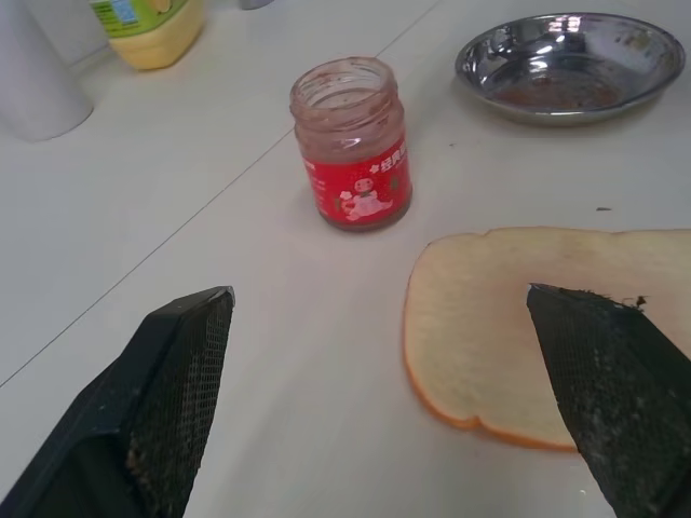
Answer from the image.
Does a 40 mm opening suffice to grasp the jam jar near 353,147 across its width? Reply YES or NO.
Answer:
NO
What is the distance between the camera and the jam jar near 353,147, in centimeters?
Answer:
Approximately 20.2 cm.
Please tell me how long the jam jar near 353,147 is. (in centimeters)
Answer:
Best guess, 9.0 cm.
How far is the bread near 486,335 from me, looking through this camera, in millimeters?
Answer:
177 mm.
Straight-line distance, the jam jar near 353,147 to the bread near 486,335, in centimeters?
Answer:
Roughly 10.4 cm in a straight line.
